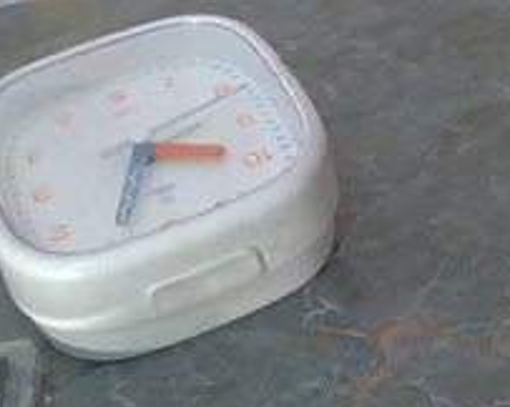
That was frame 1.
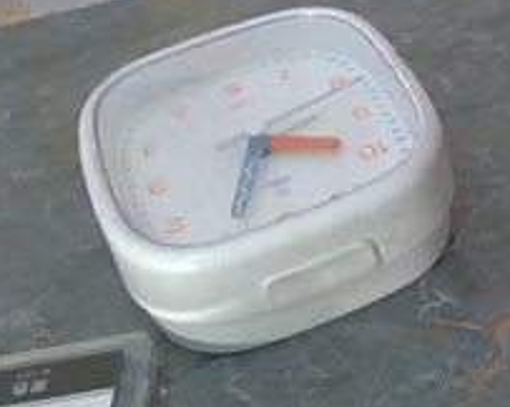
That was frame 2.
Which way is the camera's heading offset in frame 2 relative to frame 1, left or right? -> left
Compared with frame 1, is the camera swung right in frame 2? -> no
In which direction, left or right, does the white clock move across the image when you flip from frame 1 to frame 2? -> right
